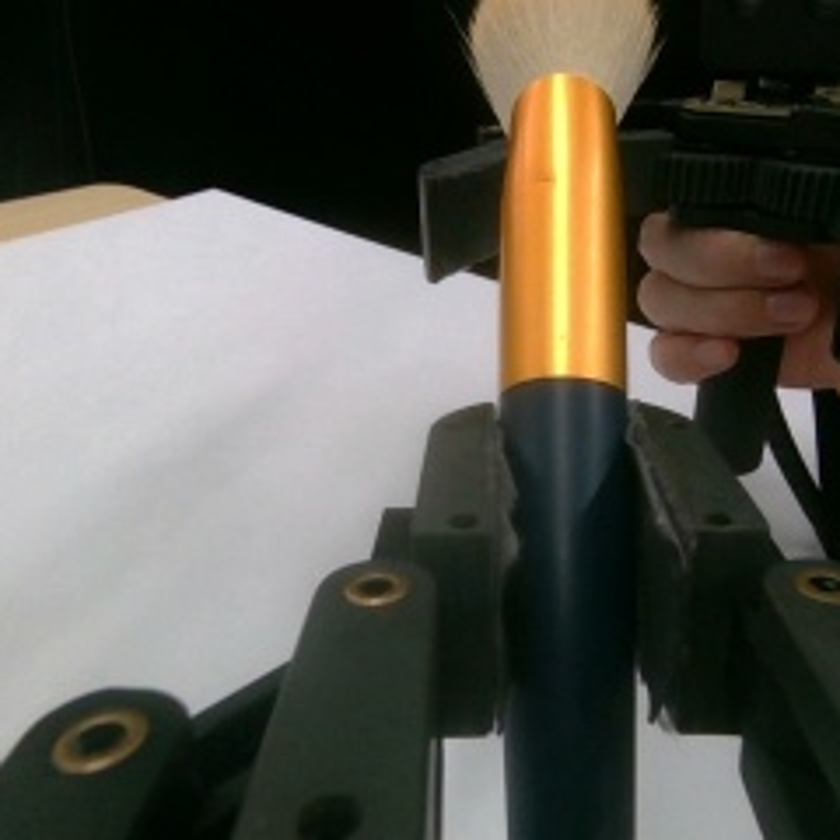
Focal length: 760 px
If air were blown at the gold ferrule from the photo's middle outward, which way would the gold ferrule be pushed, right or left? right
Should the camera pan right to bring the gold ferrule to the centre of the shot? yes
